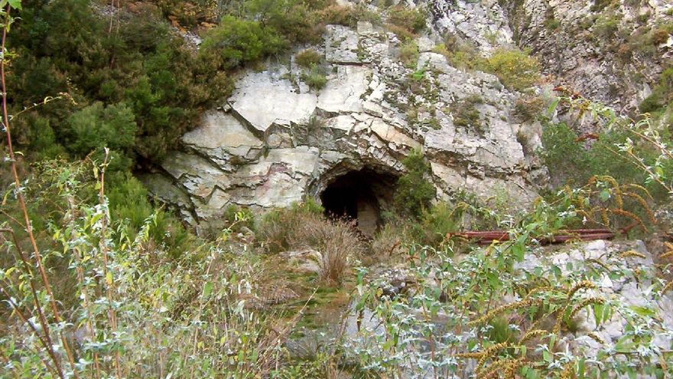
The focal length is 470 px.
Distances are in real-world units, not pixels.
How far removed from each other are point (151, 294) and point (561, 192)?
6.85 ft

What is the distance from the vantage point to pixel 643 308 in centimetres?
156

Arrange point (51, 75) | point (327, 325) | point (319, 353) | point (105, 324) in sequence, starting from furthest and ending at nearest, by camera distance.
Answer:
point (51, 75)
point (327, 325)
point (319, 353)
point (105, 324)

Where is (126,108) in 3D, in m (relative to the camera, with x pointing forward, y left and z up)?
(8.98, 3.98, 1.54)

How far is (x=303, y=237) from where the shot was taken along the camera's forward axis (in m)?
8.06

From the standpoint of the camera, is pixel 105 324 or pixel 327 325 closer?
pixel 105 324

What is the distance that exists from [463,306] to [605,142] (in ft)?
25.8

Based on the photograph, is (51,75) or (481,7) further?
(481,7)

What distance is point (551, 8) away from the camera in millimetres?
20156

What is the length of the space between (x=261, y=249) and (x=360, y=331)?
13.9 ft

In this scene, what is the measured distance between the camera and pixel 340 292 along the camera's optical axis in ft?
19.0

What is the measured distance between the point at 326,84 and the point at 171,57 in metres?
3.77

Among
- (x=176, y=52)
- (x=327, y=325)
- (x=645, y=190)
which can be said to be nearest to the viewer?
(x=645, y=190)

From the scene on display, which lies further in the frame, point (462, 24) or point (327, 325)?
point (462, 24)

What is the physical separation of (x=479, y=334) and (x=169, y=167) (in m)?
8.82

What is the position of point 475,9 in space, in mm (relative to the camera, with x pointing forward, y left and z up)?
(18984, -5568, 7209)

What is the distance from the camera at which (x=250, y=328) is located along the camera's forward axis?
2.72 m

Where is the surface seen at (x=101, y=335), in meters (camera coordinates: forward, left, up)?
(1.85, 0.92, -0.57)

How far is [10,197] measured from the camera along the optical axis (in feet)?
16.3

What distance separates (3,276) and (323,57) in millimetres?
12013

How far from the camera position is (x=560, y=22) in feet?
63.1

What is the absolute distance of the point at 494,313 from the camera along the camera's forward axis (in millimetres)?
1879

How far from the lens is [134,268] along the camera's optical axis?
7.87 ft
